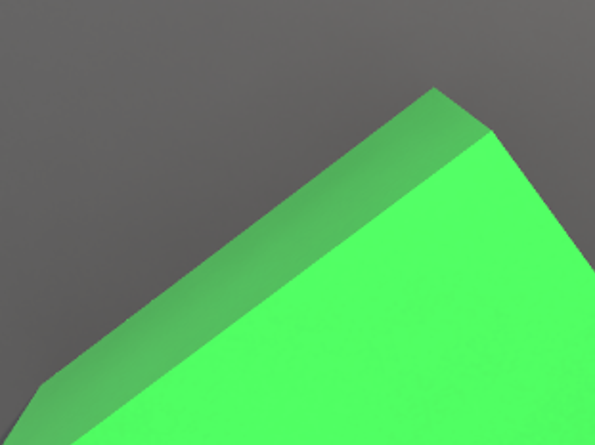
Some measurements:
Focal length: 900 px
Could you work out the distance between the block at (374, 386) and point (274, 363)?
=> I get 10 millimetres.
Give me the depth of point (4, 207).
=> 126 millimetres from the camera.
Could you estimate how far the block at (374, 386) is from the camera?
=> Looks like 92 millimetres.
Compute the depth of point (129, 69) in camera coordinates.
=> Its depth is about 121 millimetres.
